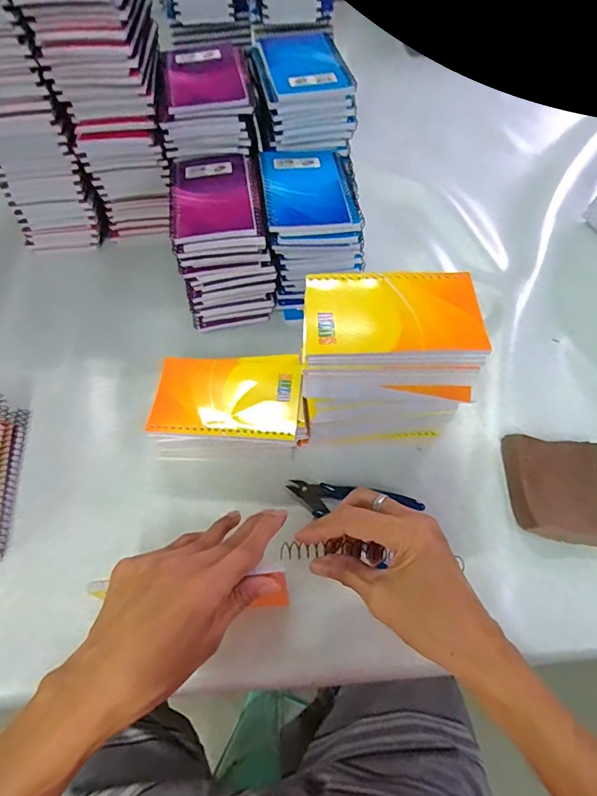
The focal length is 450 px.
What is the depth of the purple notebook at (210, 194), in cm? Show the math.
Endpoints: (170, 201), (260, 201)
True span ≈ 9.5 cm
Span in the image = 260 - 170 = 90 px
Distance = focal length × true span / span in the image = 450 × 9.5 / 90 = 47.5 cm
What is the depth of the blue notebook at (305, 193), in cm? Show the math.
Endpoints: (263, 196), (356, 196)
True span ≈ 9.9 cm
Span in the image = 356 - 263 = 93 px
Distance = focal length × true span / span in the image = 450 × 9.9 / 93 = 47.9 cm
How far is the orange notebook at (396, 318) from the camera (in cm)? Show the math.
Endpoints: (303, 319), (482, 318)
True span ≈ 13.6 cm
Span in the image = √((482 - 303)² + (319 - 318)²) = 179 px
Distance = focal length × true span / span in the image = 450 × 13.6 / 179 = 34.2 cm
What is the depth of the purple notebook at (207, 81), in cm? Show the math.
Endpoints: (162, 81), (249, 81)
True span ≈ 9.4 cm
Span in the image = 249 - 162 = 87 px
Distance = focal length × true span / span in the image = 450 × 9.4 / 87 = 48.6 cm
